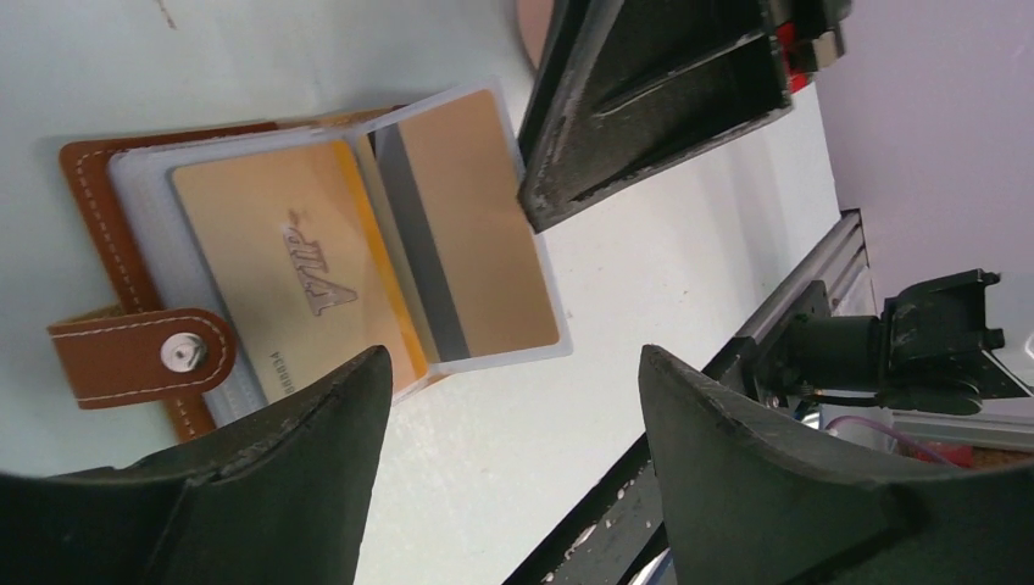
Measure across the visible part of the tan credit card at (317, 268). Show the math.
Physical size ≈ 5.2 cm
Opposite edges: (225, 302), (383, 245)
Size in pixels = √((383 - 225)² + (302 - 245)²) = 168 px
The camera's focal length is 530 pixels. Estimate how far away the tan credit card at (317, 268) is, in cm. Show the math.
Distance from the camera = focal length · physical size / size in pixels = 530 · 5.2 / 168 = 16.4 cm
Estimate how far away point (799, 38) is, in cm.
14.7
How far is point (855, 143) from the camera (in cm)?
63.7
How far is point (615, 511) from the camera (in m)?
0.277
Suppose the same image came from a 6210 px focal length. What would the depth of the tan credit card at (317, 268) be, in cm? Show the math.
Distance from the camera = focal length · physical size / size in pixels = 6210 · 5.2 / 168 = 192.2 cm
